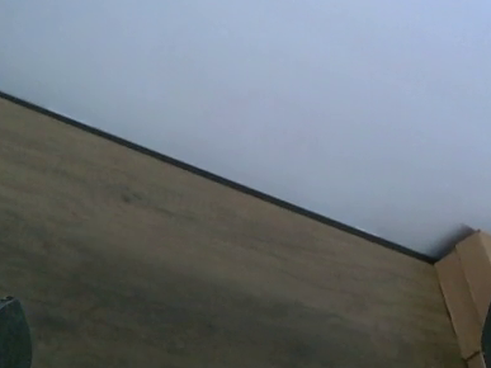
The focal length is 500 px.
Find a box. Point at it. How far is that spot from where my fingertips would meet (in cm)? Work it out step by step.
Where the fingertips would meet: at (256, 325), depth ≈ 9.5 cm
Box: at (467, 324), depth ≈ 78.0 cm
Ahead = object depth − fingertip depth = 78.0 − 9.5 = 68.5 cm
Right of the fingertips ≈ 33.7 cm
Down from the fingertips ≈ 25.0 cm
Straight-line distance = √(ahead² + right² + down²) = √(68.5² + 33.7² + 25.0²) = 80.3 cm
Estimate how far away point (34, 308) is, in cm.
48.4
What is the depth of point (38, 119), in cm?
65.7
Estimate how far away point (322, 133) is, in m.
0.741
